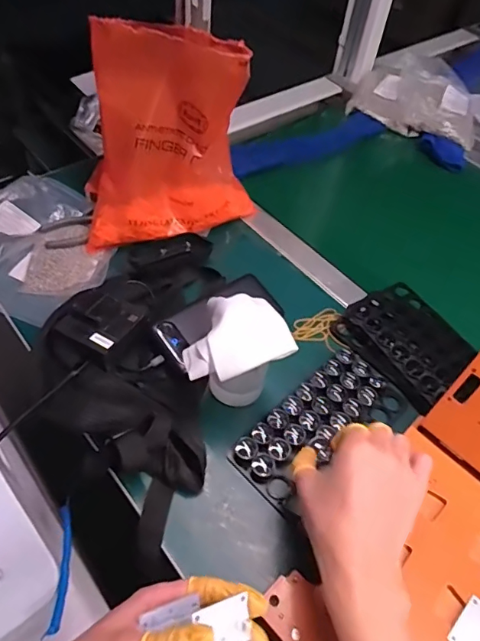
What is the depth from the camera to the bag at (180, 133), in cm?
61.7
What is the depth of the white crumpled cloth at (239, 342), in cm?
46.6
